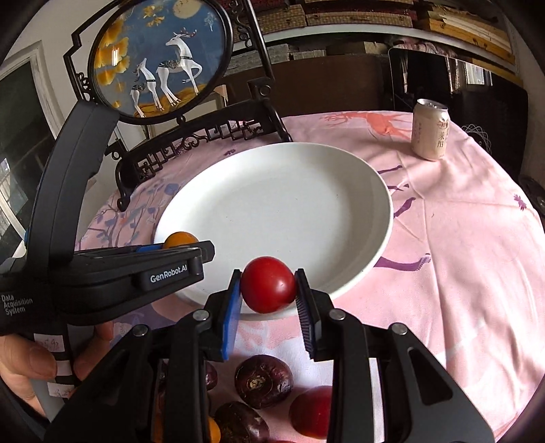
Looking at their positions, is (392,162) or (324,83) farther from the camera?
(324,83)

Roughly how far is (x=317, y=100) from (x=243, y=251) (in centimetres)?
95.8

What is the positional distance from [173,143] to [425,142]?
0.476 m

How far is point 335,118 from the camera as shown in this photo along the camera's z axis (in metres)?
0.426

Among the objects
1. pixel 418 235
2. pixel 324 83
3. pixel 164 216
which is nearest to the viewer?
pixel 418 235

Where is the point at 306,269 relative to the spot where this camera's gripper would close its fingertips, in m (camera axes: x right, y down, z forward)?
(0.031, 0.004, 0.046)

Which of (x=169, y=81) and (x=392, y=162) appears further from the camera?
(x=169, y=81)

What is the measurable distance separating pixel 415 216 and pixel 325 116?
0.362 m

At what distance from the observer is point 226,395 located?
0.379 ft

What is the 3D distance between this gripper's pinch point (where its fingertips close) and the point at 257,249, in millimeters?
79

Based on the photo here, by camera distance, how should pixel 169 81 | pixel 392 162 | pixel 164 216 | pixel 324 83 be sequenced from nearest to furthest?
pixel 164 216, pixel 392 162, pixel 169 81, pixel 324 83

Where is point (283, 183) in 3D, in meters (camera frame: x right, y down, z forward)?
(0.018, -0.051, 0.272)

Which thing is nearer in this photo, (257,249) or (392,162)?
(257,249)

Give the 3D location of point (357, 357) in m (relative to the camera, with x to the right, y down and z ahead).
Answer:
(0.027, 0.041, 0.050)

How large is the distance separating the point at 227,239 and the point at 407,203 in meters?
0.206

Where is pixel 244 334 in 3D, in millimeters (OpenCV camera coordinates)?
(-20, 90, 150)

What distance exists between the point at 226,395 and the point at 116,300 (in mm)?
117

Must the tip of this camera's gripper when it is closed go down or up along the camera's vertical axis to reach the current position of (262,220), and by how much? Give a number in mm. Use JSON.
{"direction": "up", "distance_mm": 38}

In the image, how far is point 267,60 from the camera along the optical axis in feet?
1.016

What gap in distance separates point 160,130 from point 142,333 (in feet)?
4.749

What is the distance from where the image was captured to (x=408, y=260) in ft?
0.515

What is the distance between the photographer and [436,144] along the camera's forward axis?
225 millimetres

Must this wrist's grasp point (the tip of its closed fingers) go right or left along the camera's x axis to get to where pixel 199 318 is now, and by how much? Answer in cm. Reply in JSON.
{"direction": "left", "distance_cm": 2.9}

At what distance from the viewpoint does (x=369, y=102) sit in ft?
2.629

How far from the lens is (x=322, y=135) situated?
0.374 m

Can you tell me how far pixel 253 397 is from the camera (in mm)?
101

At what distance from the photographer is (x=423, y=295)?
0.429 ft
